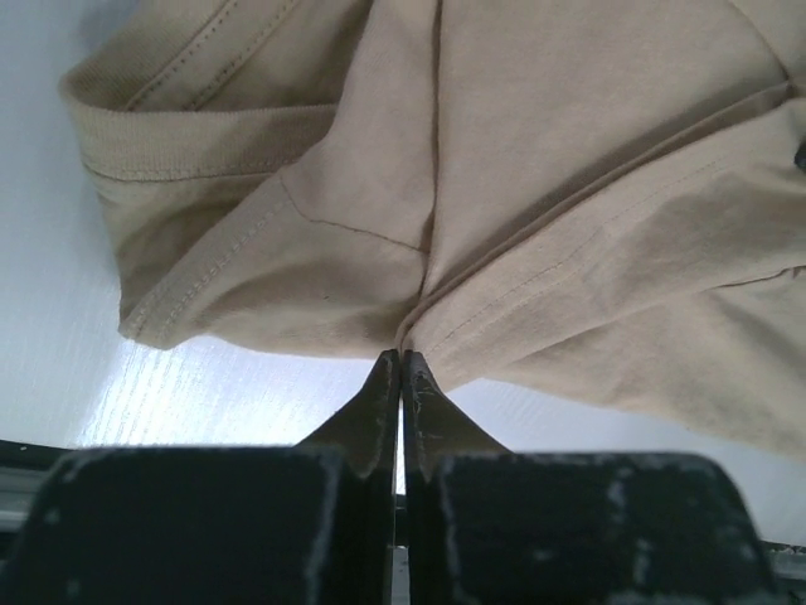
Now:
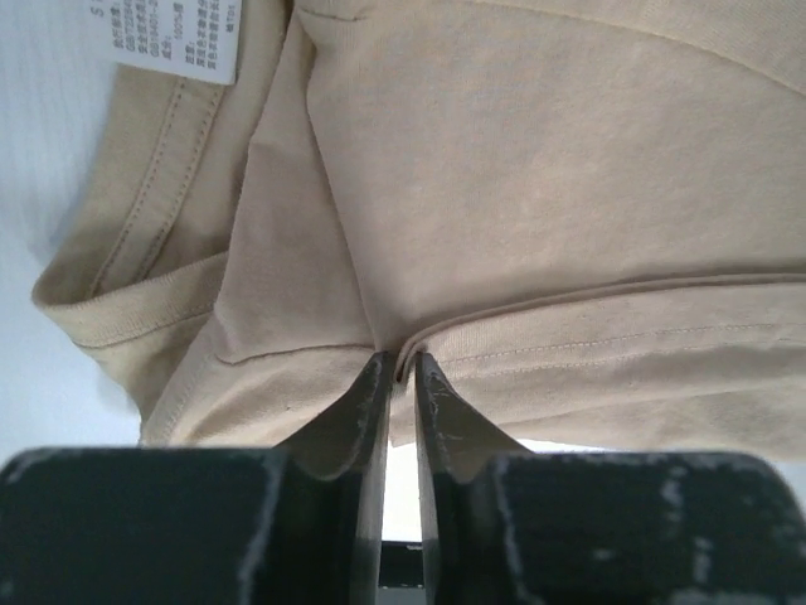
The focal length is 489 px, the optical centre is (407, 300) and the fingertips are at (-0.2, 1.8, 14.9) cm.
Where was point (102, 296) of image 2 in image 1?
[152, 114]
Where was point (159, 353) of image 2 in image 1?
[180, 211]
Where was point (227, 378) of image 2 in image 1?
[288, 241]
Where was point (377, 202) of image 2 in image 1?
[478, 91]
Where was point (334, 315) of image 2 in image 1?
[405, 204]
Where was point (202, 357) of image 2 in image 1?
[271, 207]
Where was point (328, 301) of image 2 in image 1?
[406, 186]
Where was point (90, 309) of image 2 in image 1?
[135, 124]
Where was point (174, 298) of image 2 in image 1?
[229, 144]
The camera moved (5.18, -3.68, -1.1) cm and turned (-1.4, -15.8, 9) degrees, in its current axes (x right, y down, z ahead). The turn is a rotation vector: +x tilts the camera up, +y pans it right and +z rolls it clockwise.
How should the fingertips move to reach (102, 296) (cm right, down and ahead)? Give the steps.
Match in image 1: (152, 114)
Lens distortion: small
With the camera's turn undone = (152, 114) rotated by (1.4, 15.8, -9) degrees = (280, 148)
Parallax in x = 280 − 102 = 178 px
Pixels from centre = 280 − 407 = -127 px
Depth = (focal length × move right − pixels from centre × move ahead) ÷ parallax = (489 × 5.18 − (-127) × (-1.1)) ÷ 178 = (2533.02 − 139.7) ÷ 178 = 2393.32 ÷ 178 = 13.4 cm
Right of the camera = (x − centre x) × depth ÷ focal length = (102 − 407) × 13.4 ÷ 489 = -8.4 cm
Down from the camera = (y − centre y) × depth ÷ focal length = (296 − 300) × 13.4 ÷ 489 = -0.1 cm
From the fingertips = (right, down, depth) − fingertips = (-8.4, -0.1, 13.4) − (-0.2, 1.8, 14.9) = (-8.2, -1.9, -1.5) cm
Between the fingers? no
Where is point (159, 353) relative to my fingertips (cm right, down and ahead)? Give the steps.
Match in image 1: (180, 211)
Lens distortion: small
With the camera's turn undone = (180, 211) rotated by (1.4, 15.8, -9) degrees = (317, 230)
Parallax in x = 317 − 159 = 158 px
Pixels from centre = 317 − 407 = -90 px
Depth = (focal length × move right − pixels from centre × move ahead) ÷ parallax = (489 × 5.18 − (-90) × (-1.1)) ÷ 158 = (2533.02 − 99) ÷ 158 = 2434.02 ÷ 158 = 15.4 cm
Right of the camera = (x − centre x) × depth ÷ focal length = (159 − 407) × 15.4 ÷ 489 = -7.8 cm
Down from the camera = (y − centre y) × depth ÷ focal length = (353 − 300) × 15.4 ÷ 489 = 1.7 cm
From the fingertips = (right, down, depth) − fingertips = (-7.8, 1.7, 15.4) − (-0.2, 1.8, 14.9) = (-7.6, -0.1, 0.5) cm
Between the fingers? no
